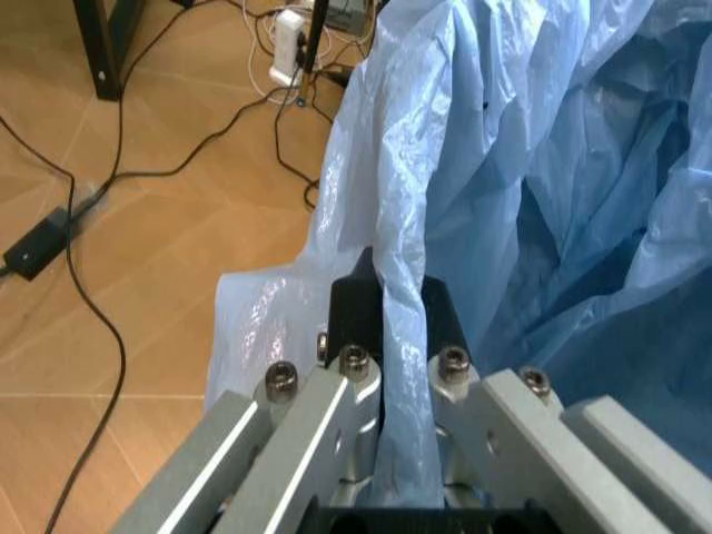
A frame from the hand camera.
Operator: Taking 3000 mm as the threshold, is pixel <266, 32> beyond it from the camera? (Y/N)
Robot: N
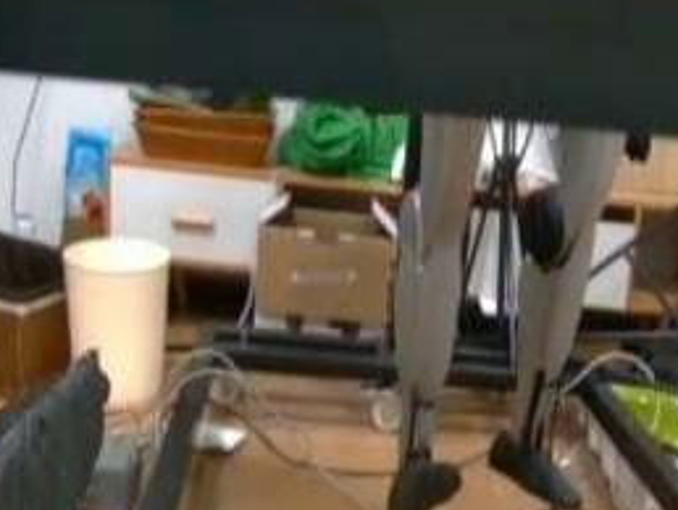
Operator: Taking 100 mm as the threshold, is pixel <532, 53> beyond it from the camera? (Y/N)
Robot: Y
